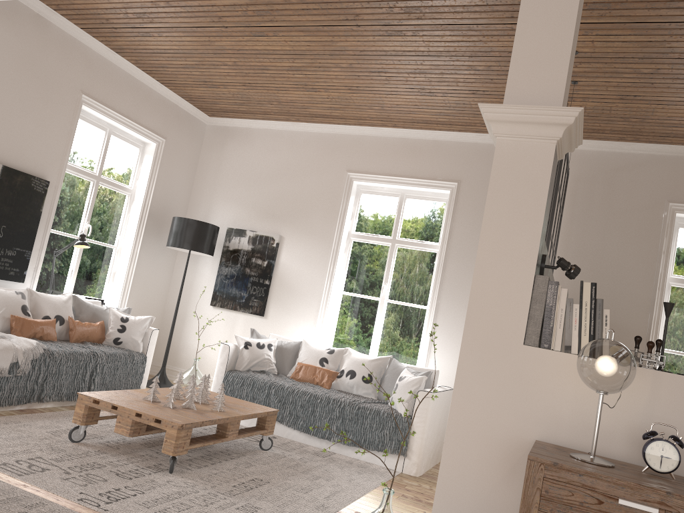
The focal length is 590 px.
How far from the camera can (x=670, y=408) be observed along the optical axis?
203 centimetres

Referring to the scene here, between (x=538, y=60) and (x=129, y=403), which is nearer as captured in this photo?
(x=538, y=60)

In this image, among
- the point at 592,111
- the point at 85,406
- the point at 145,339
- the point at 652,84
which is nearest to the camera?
the point at 85,406

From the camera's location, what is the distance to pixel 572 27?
7.79ft

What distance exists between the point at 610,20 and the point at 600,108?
1.32 m

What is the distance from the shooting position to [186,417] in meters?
3.49

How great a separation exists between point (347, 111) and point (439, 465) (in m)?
3.44

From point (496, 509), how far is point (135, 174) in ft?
17.8

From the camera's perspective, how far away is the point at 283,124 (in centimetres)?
670

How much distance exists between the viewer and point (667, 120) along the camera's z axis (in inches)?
186

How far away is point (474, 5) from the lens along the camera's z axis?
3666 millimetres

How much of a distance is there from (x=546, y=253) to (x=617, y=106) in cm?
262

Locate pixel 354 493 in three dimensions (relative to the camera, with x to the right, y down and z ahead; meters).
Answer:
(0.08, 1.47, 3.68)

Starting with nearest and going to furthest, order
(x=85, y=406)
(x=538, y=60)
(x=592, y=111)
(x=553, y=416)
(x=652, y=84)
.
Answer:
(x=553, y=416)
(x=538, y=60)
(x=85, y=406)
(x=652, y=84)
(x=592, y=111)

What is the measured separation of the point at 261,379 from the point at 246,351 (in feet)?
1.19

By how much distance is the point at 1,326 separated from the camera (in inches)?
170

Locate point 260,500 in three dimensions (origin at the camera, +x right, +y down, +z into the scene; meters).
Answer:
(-0.44, 1.32, 3.19)

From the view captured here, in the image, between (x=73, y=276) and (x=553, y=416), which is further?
(x=73, y=276)

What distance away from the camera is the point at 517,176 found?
2.35 m

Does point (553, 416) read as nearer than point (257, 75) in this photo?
Yes

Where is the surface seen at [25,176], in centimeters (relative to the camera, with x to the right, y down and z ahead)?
(-265, -67, 495)

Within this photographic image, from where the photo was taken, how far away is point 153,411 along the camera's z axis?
3.48m

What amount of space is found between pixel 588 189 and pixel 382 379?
2.56 metres
